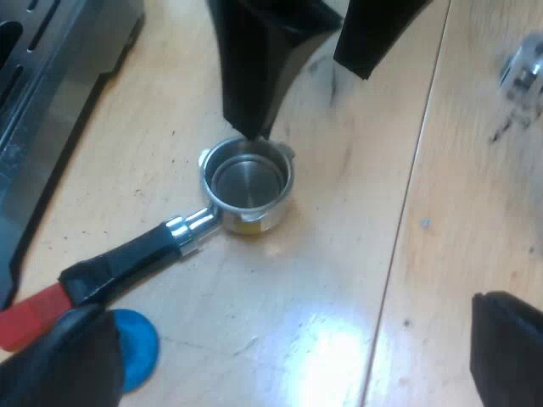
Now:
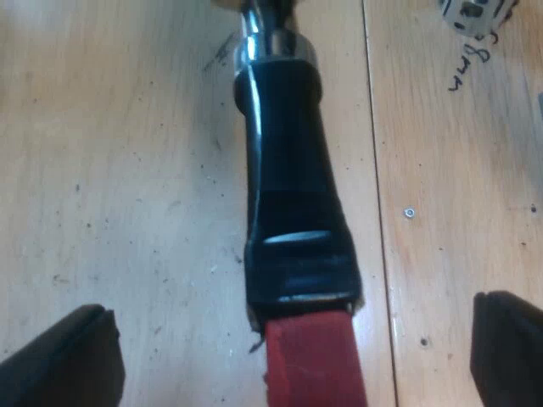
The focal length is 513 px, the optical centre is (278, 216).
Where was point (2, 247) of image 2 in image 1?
[105, 158]
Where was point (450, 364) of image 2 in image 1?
[423, 347]
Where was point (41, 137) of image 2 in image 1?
[159, 90]
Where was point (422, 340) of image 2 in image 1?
[406, 322]
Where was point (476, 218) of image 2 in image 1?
[480, 243]
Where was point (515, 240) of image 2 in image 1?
[508, 268]
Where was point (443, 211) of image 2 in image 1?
[454, 230]
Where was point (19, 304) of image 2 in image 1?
[103, 202]
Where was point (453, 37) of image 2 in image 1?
[503, 103]
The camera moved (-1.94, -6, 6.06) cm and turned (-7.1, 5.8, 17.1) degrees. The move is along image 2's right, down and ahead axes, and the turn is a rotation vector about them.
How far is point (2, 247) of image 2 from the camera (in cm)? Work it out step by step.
In image 1: (105, 158)
Lens distortion: small
With the camera's turn undone = (105, 158) rotated by (7.1, -5.8, -17.1) degrees = (22, 155)
Parallax in y = 155 - 247 = -92 px
Pixels from centre = 155 - 216 = -61 px
Depth = (focal length × move down - pixels from centre × move ahead) / parallax = (513 × (-6) - (-61) × 6.06) / (-92) = (-3078 - (-369.66)) / (-92) = -2708.34 / (-92) = 29.4 cm
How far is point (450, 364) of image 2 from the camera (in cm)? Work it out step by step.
In image 1: (423, 347)
Lens distortion: small
With the camera's turn undone = (423, 347) rotated by (7.1, -5.8, -17.1) degrees = (388, 241)
Parallax in y = 241 - 364 = -123 px
Pixels from centre = 241 - 216 = 25 px
Depth = (focal length × move down - pixels from centre × move ahead) / parallax = (513 × (-6) - 25 × 6.06) / (-123) = (-3078 - 151.5) / (-123) = -3229.5 / (-123) = 26.3 cm
